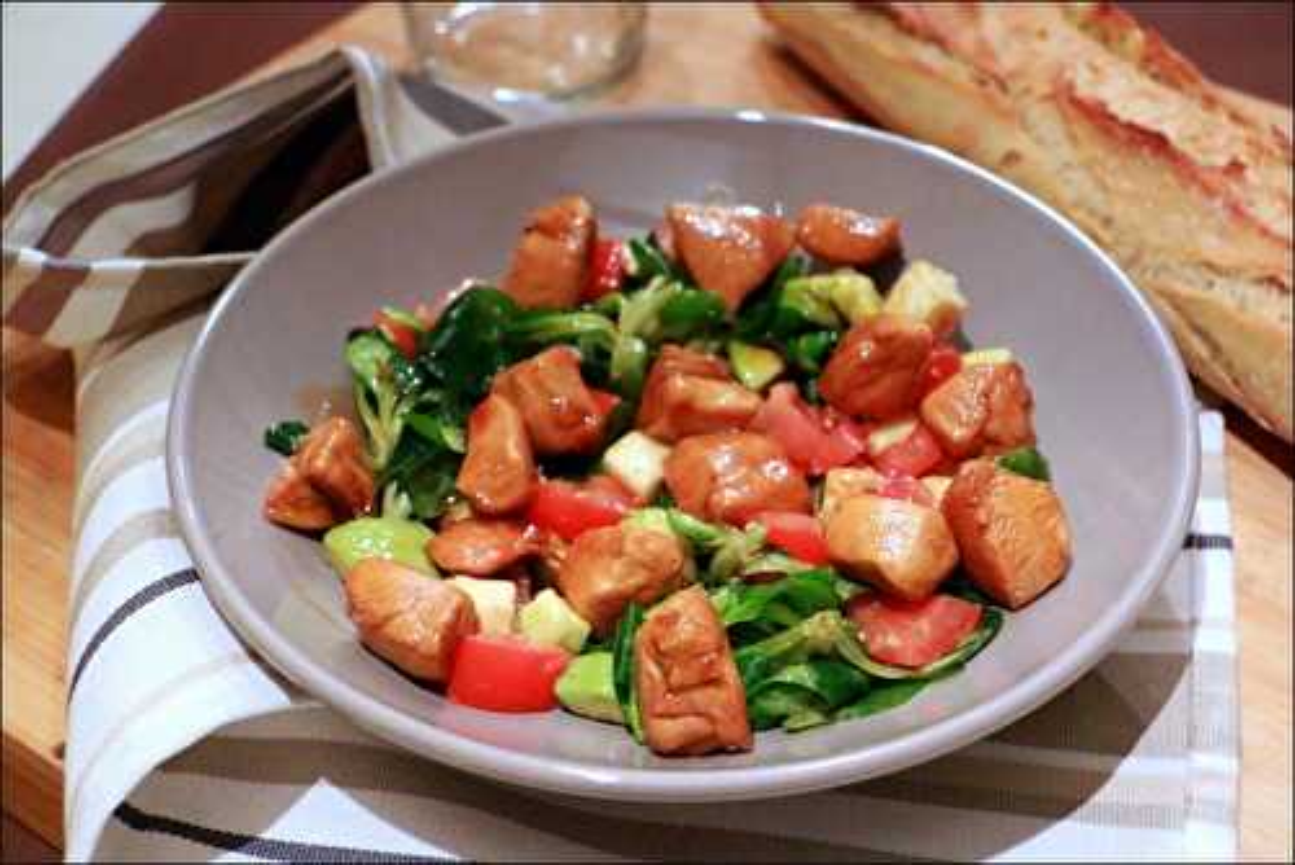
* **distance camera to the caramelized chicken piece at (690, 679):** 0.544 m
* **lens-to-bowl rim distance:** 0.521 m
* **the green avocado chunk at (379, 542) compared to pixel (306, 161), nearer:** the green avocado chunk at (379, 542)
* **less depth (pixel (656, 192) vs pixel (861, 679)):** pixel (861, 679)
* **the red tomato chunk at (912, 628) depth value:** 0.578 m
